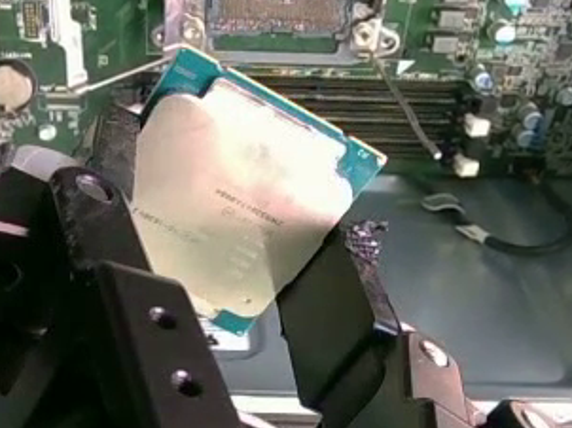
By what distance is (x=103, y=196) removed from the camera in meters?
0.113

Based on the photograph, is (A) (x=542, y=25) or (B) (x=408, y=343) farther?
(A) (x=542, y=25)

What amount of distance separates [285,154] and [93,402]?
7.0 centimetres

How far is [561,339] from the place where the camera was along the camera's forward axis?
0.930 feet

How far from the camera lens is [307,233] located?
144mm

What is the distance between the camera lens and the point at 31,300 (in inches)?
4.23

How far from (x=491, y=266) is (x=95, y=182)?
23.3 centimetres

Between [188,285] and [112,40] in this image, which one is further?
[112,40]

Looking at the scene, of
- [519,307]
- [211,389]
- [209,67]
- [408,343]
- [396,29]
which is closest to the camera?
[211,389]

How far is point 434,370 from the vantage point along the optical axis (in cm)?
11.6

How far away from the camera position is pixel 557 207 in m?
0.350

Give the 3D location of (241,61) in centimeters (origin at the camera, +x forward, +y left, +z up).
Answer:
(32.1, 2.0, 6.4)

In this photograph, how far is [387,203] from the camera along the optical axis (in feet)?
1.150

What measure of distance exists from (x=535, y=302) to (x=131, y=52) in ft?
0.622

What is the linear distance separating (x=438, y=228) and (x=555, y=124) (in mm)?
73

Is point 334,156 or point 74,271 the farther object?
point 334,156

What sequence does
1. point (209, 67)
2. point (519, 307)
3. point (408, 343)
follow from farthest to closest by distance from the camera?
point (519, 307), point (209, 67), point (408, 343)

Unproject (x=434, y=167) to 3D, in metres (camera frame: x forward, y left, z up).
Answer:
(0.358, -0.067, 0.021)

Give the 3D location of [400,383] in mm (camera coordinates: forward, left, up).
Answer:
(112, -16, -25)

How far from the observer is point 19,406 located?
3.72 inches

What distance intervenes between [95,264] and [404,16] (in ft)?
0.827

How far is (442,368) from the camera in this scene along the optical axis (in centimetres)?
11.8
